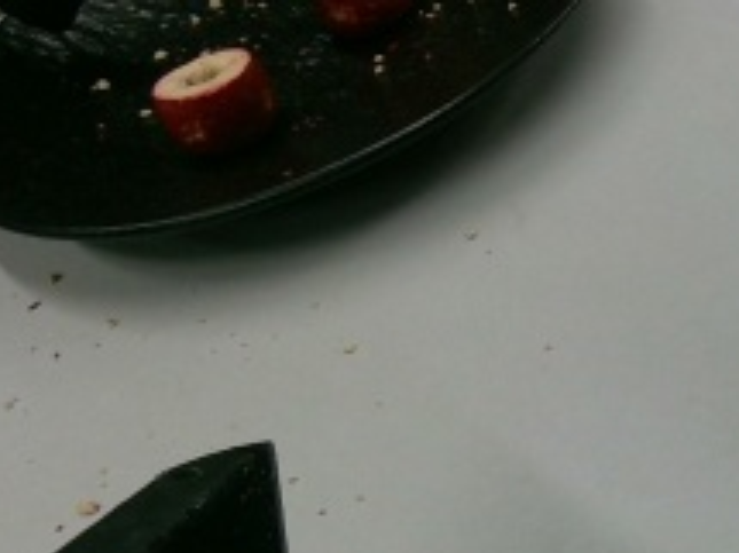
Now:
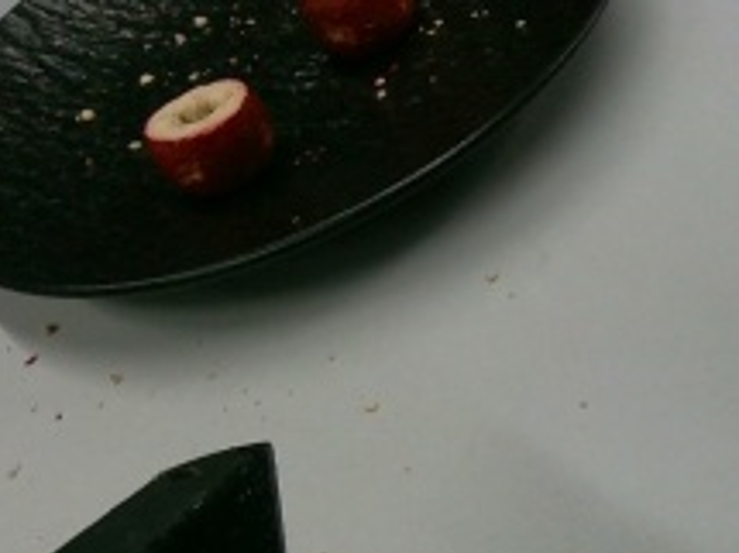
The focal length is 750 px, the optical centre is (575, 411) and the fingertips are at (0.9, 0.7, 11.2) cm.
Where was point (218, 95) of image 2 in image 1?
[223, 62]
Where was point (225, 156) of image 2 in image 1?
[226, 117]
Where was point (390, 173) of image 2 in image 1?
[379, 132]
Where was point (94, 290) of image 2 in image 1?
[95, 232]
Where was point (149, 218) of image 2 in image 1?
[153, 175]
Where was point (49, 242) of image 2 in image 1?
[57, 192]
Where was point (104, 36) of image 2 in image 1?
[124, 15]
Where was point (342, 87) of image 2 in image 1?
[342, 64]
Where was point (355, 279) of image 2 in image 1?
[344, 236]
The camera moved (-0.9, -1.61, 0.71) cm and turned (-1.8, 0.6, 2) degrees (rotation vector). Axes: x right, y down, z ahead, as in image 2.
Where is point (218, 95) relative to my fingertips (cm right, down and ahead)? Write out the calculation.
In image 1: (223, 62)
Lens distortion: small
Without the rotation = (223, 62) rotated by (1.8, -0.6, -2) degrees = (195, 44)
Parallax in y = 44 - 95 = -51 px
Pixels from centre = 44 - 411 = -367 px
Depth = (focal length * move down - pixels from centre * move ahead) / parallax = (750 * (-1.61) - (-367) * 0.71) / (-51) = (-1207.5 - (-260.57)) / (-51) = -946.93 / (-51) = 18.6 cm
Right of the camera = (x - centre x) * depth / focal length = (218 - 575) * 18.6 / 750 = -8.9 cm
Down from the camera = (y - centre y) * depth / focal length = (95 - 411) * 18.6 / 750 = -7.8 cm
Offset = (right, down, depth) - fingertips = (-8.9, -7.8, 18.6) - (0.9, 0.7, 11.2) = (-9.8, -8.5, 7.4) cm
Would closing now pinch that exact spot? no
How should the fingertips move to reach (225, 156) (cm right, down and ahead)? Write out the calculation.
In image 1: (226, 117)
Lens distortion: small
Without the rotation = (226, 117) rotated by (1.8, -0.6, -2) degrees = (201, 101)
Parallax in y = 101 - 156 = -55 px
Pixels from centre = 101 - 411 = -310 px
Depth = (focal length * move down - pixels from centre * move ahead) / parallax = (750 * (-1.61) - (-310) * 0.71) / (-55) = (-1207.5 - (-220.1)) / (-55) = -987.4 / (-55) = 18.0 cm
Right of the camera = (x - centre x) * depth / focal length = (225 - 575) * 18.0 / 750 = -8.4 cm
Down from the camera = (y - centre y) * depth / focal length = (156 - 411) * 18.0 / 750 = -6.1 cm
Offset = (right, down, depth) - fingertips = (-8.4, -6.1, 18.0) - (0.9, 0.7, 11.2) = (-9.3, -6.8, 6.8) cm
Would closing now pinch that exact spot? no
